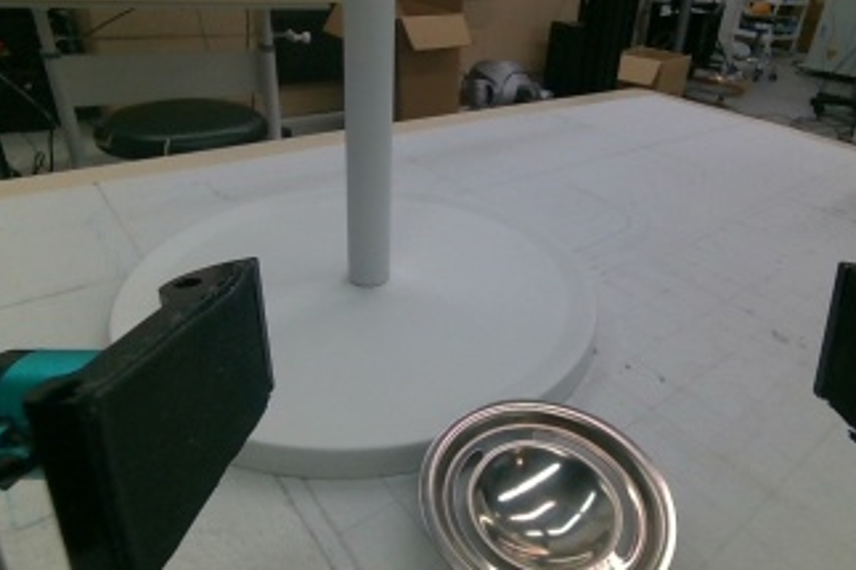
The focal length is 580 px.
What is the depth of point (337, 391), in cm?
20.0
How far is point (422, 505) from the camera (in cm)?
16.0
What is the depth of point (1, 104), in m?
2.09
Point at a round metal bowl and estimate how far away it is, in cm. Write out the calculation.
Pixel: (544, 497)
Endpoints: (422, 485), (666, 485)
Apparent size = 666 - 422 = 244 px
Actual size: about 7.3 cm
Distance from the camera = focal length * actual size / apparent size = 580 * 7.3 / 244 = 17.4 cm
